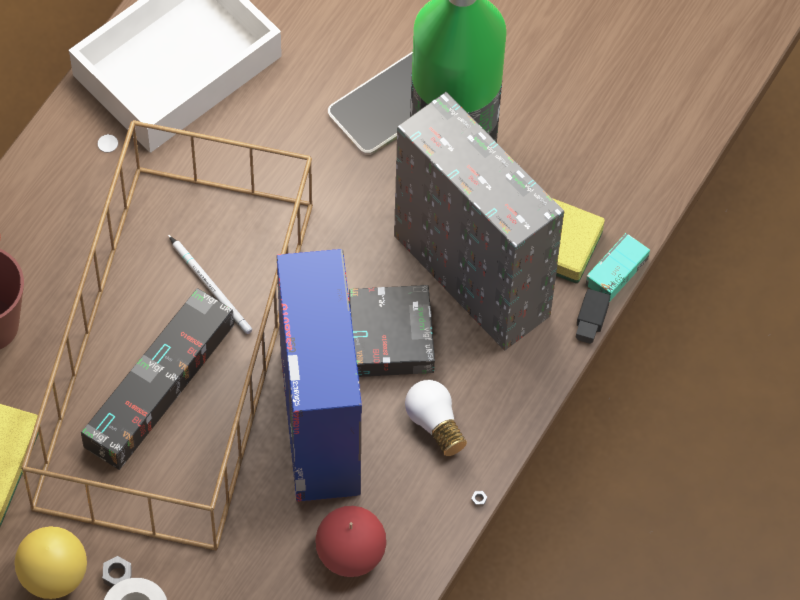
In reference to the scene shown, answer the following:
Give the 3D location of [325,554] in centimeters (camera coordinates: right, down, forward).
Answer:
(-6.9, 23.6, 269.6)

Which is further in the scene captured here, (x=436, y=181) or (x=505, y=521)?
(x=505, y=521)

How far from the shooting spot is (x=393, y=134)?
295.5cm

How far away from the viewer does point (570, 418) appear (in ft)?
12.45

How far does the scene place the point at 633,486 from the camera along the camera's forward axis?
3.75m

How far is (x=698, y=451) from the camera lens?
12.384ft

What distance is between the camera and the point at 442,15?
2705 millimetres

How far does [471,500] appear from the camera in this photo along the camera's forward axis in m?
2.77

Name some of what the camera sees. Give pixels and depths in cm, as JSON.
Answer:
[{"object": "coin", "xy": [108, 143], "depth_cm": 295.2}, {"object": "ball", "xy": [50, 562], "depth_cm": 266.6}]

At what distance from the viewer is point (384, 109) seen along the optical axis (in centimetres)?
296.9

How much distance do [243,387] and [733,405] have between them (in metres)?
1.23

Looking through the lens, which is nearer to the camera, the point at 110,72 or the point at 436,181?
the point at 436,181

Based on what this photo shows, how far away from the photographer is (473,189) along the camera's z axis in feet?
8.83

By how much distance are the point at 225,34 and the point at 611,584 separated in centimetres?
102.6

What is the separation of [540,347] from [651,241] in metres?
0.17

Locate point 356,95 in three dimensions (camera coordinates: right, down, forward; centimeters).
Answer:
(-4.5, -20.9, 297.7)

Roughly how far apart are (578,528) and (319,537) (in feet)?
3.49
